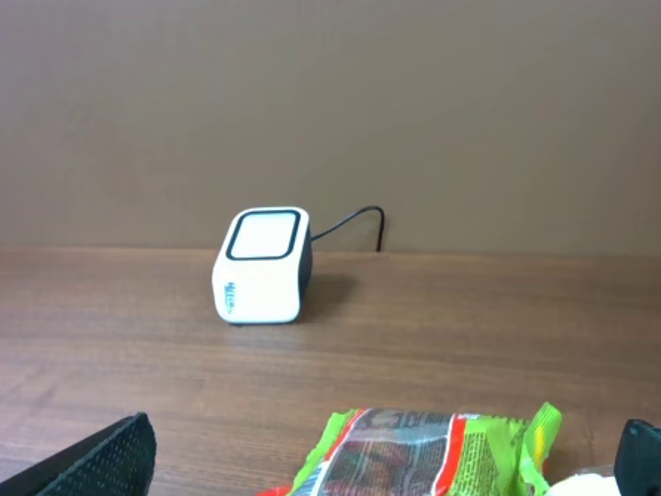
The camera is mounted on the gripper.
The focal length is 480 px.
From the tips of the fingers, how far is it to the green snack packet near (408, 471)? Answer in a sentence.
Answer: The green snack packet near (408, 471) is located 17.6 centimeters from the end effector's fingertips.
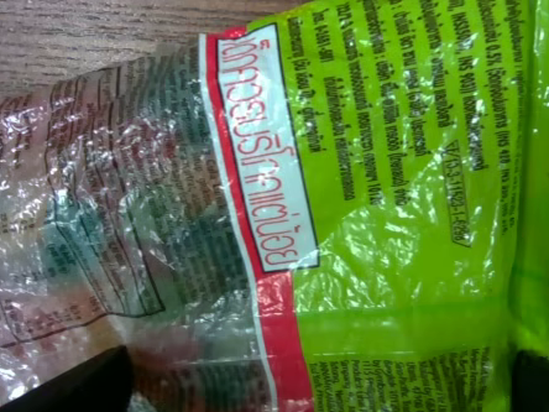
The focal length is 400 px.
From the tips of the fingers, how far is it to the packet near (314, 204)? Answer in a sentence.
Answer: The packet near (314, 204) is located 4.1 centimeters from the end effector's fingertips.
